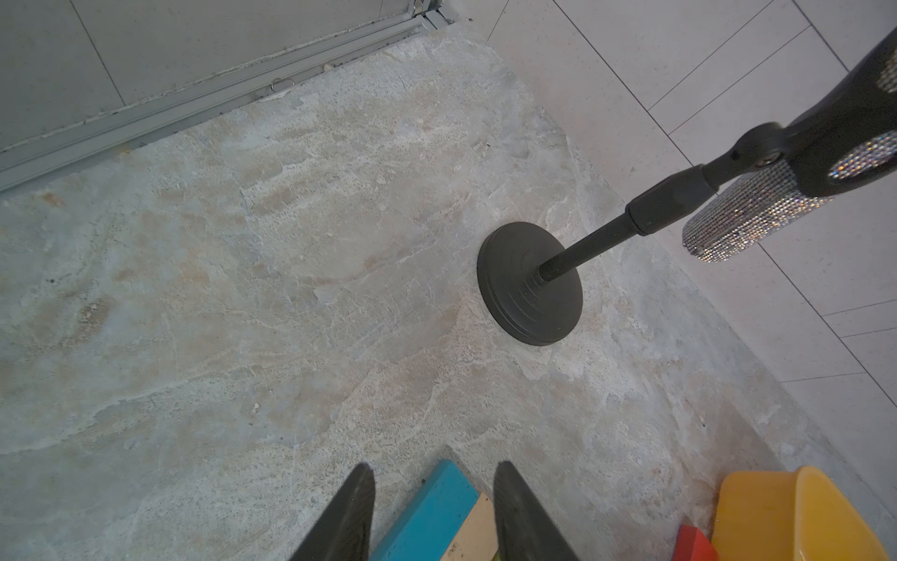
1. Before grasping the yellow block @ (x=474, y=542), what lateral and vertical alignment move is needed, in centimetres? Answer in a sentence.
Correction is 2.4 centimeters to the right and 12.7 centimeters down.
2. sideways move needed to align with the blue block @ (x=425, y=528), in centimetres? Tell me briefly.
Looks like 0.6 centimeters to the left.
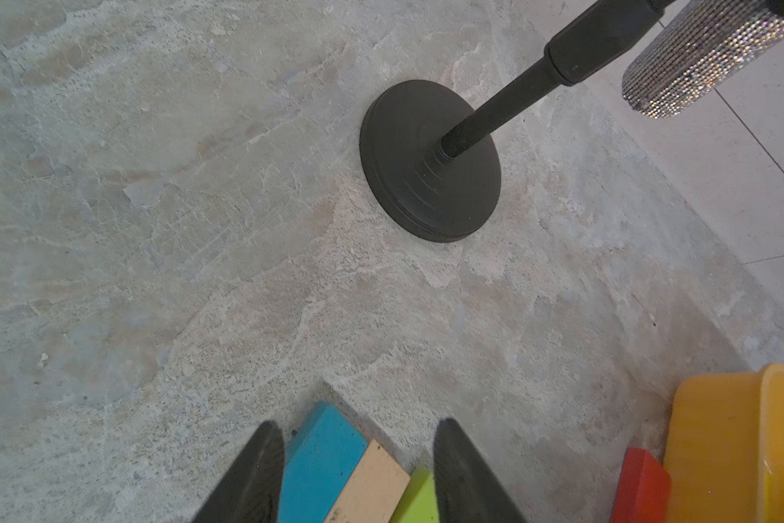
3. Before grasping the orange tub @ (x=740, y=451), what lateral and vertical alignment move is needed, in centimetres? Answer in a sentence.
Correction is 25.0 centimeters to the right and 15.8 centimeters down.
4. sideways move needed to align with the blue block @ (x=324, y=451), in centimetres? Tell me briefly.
Looks like 1.7 centimeters to the left.
